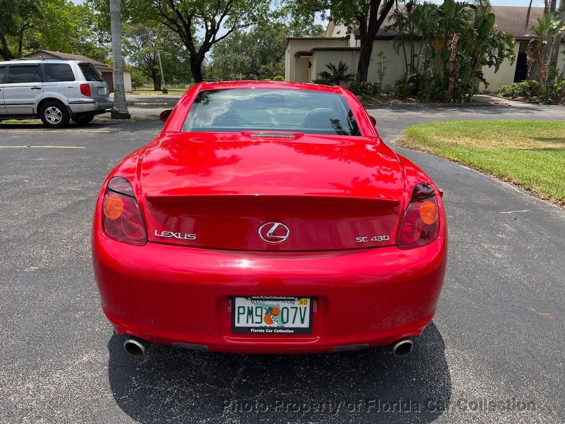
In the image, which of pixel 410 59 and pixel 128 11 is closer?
pixel 128 11

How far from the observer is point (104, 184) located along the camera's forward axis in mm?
2283

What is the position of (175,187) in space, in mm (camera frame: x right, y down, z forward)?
(-474, -107, 1951)

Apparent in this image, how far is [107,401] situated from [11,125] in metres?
13.7

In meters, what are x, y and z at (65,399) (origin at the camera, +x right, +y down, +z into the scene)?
(-1.04, 0.90, 2.11)

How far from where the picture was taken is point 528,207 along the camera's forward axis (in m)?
5.39

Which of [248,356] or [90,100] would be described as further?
[90,100]

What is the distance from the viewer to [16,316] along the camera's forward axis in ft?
9.18

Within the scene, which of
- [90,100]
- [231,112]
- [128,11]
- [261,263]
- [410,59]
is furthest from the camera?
[410,59]

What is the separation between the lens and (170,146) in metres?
2.52

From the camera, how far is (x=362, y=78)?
24.7 m

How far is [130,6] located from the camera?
71.9ft

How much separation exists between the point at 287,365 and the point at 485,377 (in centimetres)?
106

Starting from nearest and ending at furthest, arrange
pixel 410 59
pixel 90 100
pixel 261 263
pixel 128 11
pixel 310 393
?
pixel 261 263 < pixel 310 393 < pixel 90 100 < pixel 128 11 < pixel 410 59

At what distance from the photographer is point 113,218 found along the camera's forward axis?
2.04 meters

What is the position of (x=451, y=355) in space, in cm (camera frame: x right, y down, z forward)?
(97, 82, 253)

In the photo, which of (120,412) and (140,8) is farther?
(140,8)

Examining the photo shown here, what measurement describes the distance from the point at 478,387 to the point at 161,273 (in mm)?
1697

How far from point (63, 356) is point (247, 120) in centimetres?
186

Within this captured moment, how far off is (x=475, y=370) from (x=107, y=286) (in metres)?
1.96

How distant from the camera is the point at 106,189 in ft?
7.07

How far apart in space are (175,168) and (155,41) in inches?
2565

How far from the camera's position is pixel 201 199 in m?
1.89
